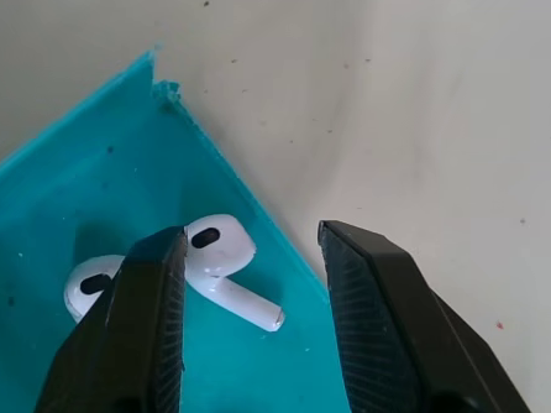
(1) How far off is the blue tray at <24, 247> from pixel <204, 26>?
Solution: 7.0 centimeters.
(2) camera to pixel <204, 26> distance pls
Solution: 12.3 centimeters.
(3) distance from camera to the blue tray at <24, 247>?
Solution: 10.9 centimeters.
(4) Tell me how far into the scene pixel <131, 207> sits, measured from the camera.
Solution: 11.4 centimeters.
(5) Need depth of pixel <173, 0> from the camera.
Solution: 12.1 centimeters.
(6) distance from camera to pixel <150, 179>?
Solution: 11.5 centimeters.
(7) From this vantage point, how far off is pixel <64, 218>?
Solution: 11.1 centimeters.
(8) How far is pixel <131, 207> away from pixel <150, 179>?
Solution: 0.8 centimeters.
